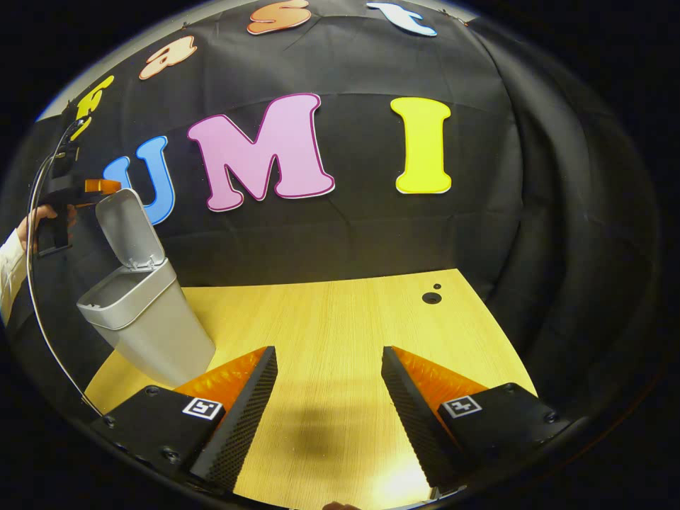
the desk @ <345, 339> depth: 0.500m
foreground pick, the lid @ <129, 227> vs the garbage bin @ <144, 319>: The garbage bin
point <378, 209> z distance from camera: 0.609m
